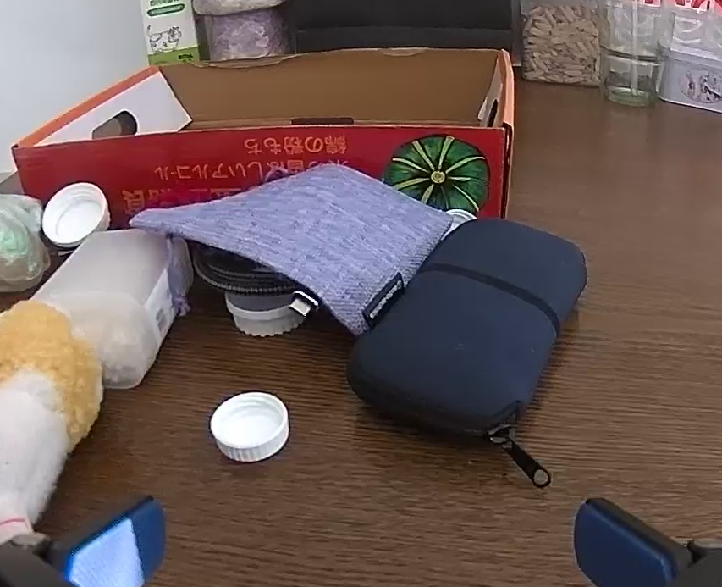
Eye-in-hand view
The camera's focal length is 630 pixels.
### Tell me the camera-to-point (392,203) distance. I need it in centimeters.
32.3 centimeters

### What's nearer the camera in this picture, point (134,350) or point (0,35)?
point (134,350)

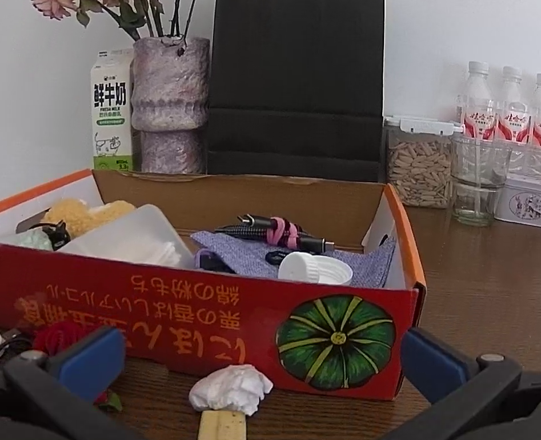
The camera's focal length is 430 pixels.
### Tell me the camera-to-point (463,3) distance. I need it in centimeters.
58.7 centimeters

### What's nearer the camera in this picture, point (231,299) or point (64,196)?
point (231,299)

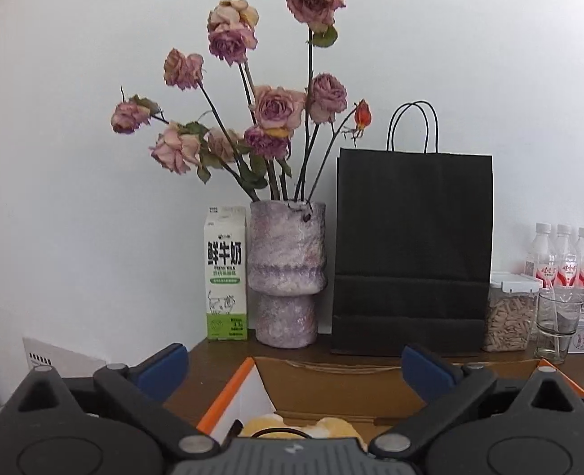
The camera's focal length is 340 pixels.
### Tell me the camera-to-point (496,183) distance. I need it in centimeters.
56.4 centimeters

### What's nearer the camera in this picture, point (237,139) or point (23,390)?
point (23,390)

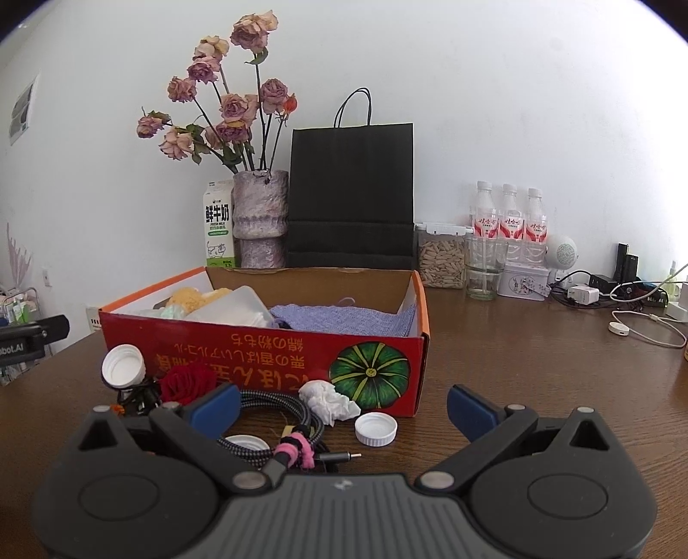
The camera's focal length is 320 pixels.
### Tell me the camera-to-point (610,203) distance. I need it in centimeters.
56.6 centimeters

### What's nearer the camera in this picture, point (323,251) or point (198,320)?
point (198,320)

